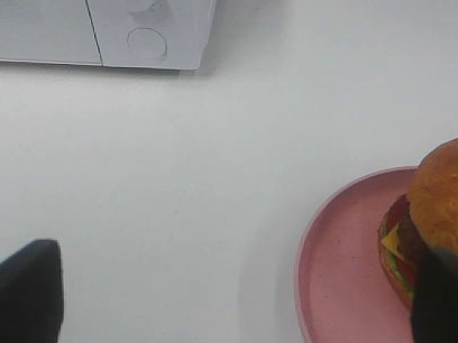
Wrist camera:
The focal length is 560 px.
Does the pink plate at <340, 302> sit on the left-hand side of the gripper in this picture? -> No
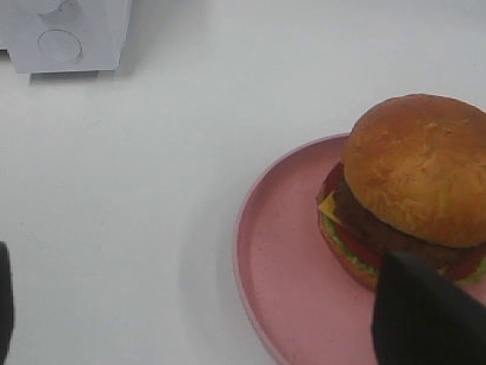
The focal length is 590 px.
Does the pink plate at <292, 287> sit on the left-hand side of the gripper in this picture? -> No
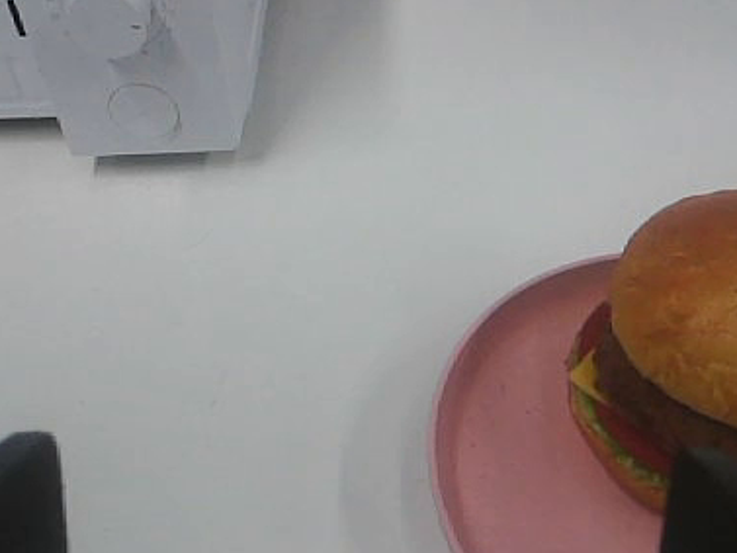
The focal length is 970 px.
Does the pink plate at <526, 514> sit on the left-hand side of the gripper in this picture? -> No
